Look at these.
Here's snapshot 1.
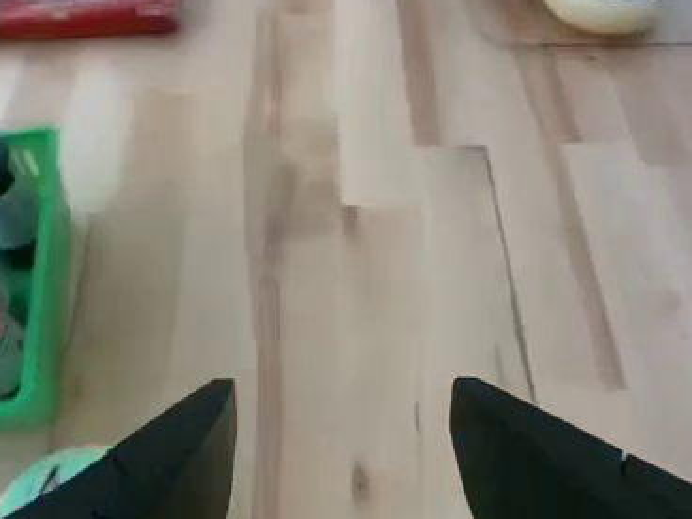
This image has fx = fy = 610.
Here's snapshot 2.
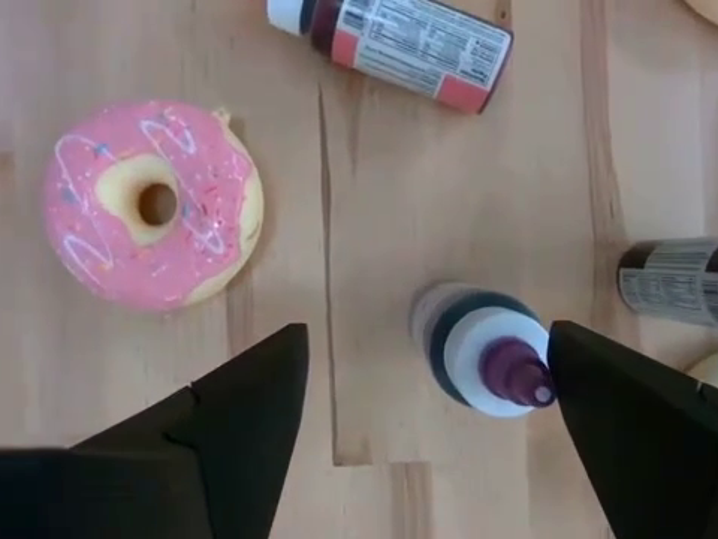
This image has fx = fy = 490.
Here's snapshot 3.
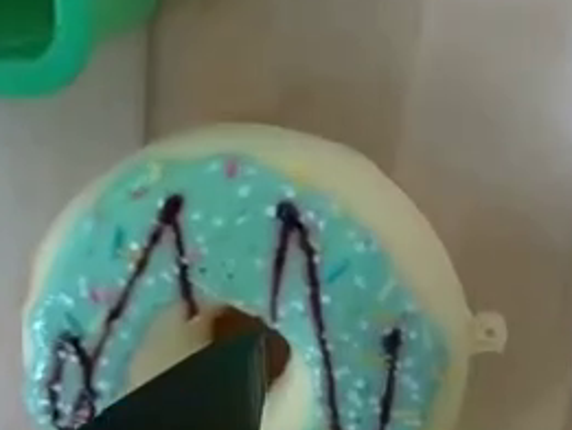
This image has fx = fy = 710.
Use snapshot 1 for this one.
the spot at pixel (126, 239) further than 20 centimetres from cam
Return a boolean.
True
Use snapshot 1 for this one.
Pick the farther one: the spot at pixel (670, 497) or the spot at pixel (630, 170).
The spot at pixel (630, 170).
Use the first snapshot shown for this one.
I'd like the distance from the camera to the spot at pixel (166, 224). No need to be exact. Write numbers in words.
Thirty-four centimetres.
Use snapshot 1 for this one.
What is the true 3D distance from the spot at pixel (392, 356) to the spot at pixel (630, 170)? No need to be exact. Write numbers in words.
Eighteen centimetres.
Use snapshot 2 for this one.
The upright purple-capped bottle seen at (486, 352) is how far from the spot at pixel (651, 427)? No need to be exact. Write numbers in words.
Five centimetres.
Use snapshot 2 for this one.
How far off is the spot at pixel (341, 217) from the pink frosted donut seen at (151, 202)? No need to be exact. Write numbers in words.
Eight centimetres.
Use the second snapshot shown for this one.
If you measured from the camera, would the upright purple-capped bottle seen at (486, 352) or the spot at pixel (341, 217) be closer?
The upright purple-capped bottle seen at (486, 352).
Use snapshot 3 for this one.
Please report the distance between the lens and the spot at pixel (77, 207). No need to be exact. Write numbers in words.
Thirteen centimetres.
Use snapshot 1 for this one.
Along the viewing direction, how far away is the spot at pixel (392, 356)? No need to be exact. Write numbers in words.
Thirty centimetres.
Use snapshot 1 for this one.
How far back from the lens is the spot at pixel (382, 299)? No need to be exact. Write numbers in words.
Thirty-two centimetres.
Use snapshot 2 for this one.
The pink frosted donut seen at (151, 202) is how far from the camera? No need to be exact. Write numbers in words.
Twenty-one centimetres.
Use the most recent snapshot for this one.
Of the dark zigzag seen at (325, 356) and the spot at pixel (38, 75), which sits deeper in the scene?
The dark zigzag seen at (325, 356).
